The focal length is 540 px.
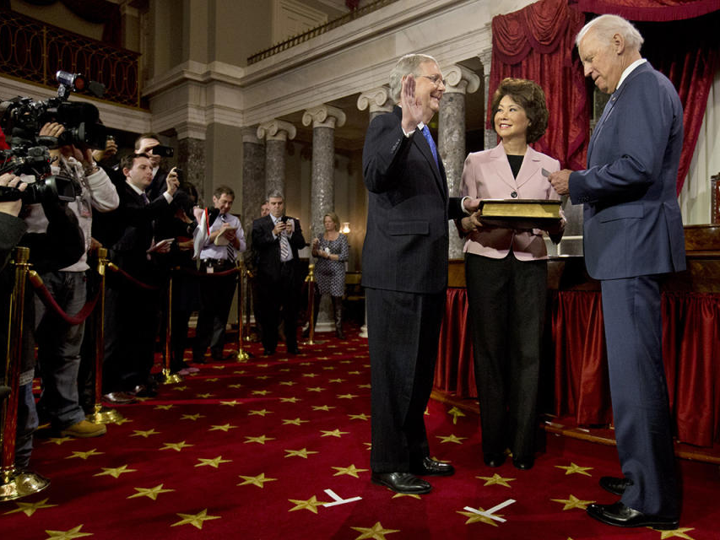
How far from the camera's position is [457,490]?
2074mm

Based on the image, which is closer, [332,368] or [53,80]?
[332,368]

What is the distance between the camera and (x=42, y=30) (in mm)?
9651

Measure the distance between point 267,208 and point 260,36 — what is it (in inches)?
239

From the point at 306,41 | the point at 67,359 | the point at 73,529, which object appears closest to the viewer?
the point at 73,529

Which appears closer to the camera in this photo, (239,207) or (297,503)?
(297,503)

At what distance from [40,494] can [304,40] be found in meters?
8.57

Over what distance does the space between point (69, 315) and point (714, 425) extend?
305 cm

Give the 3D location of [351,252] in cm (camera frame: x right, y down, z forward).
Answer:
(-20, -42, 1301)

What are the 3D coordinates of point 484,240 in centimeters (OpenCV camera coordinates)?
(54, -13, 231)

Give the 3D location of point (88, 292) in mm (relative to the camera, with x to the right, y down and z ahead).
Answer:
(-1531, 126, 3093)

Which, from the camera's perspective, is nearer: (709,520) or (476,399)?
(709,520)

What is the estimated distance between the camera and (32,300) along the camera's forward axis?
2325 mm

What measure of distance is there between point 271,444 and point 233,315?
23.6ft

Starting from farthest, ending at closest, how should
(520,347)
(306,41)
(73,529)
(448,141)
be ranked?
(306,41)
(448,141)
(520,347)
(73,529)

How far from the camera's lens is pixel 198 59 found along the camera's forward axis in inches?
404

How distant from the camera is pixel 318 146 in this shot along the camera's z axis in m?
9.07

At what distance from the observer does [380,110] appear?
7.74 meters

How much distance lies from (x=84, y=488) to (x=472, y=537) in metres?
1.49

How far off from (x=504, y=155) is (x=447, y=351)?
1.30m

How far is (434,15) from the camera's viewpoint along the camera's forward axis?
706 cm

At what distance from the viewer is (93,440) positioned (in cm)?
279

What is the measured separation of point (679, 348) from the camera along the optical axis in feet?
7.61
